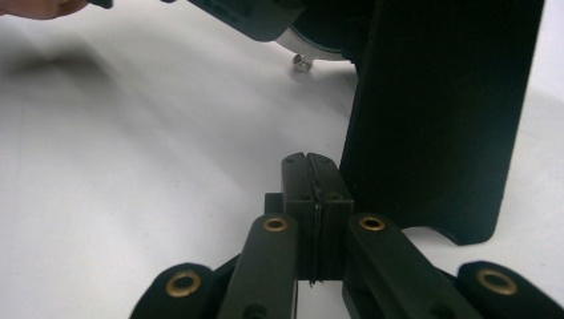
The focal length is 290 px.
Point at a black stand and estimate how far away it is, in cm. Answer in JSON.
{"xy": [439, 113], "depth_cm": 10.4}
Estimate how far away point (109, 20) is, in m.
0.206
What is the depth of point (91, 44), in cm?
19.0
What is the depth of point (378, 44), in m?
0.098
